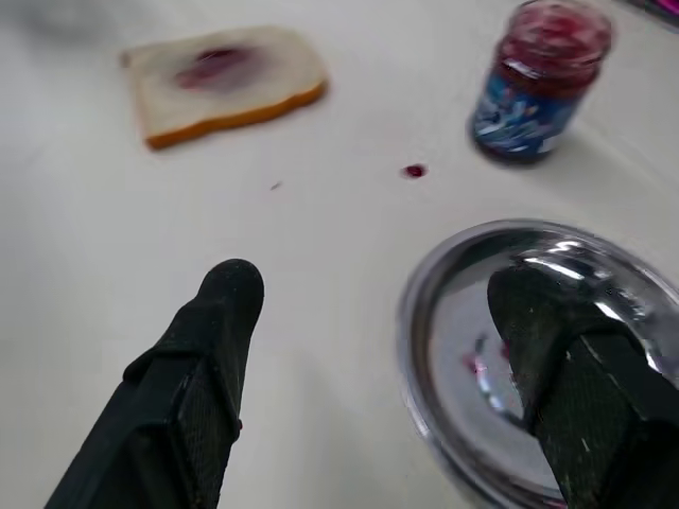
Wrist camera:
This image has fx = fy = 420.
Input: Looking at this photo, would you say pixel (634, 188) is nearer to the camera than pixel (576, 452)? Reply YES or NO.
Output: NO
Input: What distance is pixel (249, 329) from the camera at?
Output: 94 mm
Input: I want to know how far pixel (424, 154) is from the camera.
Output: 266 mm
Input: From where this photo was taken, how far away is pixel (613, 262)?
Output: 207 mm
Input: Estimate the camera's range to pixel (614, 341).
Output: 68 mm
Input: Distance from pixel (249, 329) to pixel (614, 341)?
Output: 71 mm
